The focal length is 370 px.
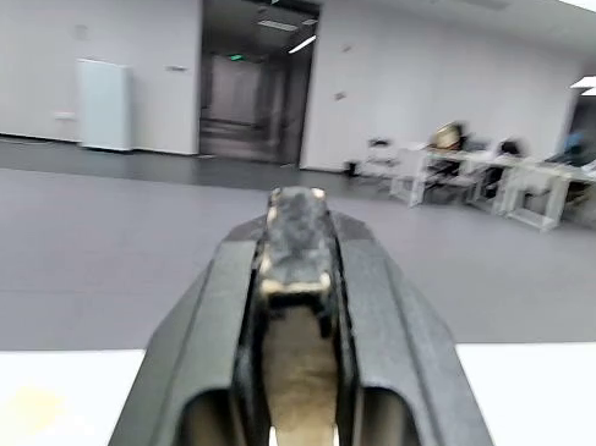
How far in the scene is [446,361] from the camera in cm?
5.6

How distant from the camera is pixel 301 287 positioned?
0.203 ft

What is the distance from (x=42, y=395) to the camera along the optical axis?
333mm

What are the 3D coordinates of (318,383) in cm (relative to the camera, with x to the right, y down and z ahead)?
(0.4, 3.0, 6.9)

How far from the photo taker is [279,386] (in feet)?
0.230

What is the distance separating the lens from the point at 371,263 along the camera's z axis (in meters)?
0.070

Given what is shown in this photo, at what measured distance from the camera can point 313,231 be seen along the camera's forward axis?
73mm

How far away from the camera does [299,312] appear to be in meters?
0.062

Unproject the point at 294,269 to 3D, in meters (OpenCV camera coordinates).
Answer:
(-0.001, 0.008, 0.065)

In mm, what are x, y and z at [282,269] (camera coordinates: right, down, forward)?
(-3, 8, 66)

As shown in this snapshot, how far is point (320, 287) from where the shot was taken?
0.061 metres

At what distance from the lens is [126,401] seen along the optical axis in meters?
0.058
